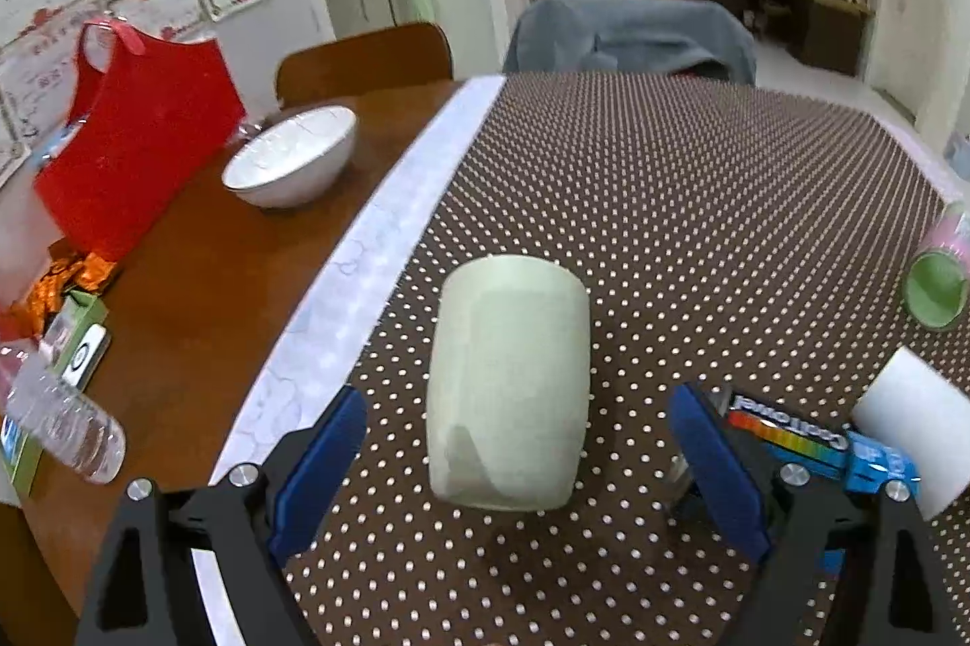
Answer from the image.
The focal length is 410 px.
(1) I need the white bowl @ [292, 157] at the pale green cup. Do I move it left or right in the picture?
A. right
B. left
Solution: A
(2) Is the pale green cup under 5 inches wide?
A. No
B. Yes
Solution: B
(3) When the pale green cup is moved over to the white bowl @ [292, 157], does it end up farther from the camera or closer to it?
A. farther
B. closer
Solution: A
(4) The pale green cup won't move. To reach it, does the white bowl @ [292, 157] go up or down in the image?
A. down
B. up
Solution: A
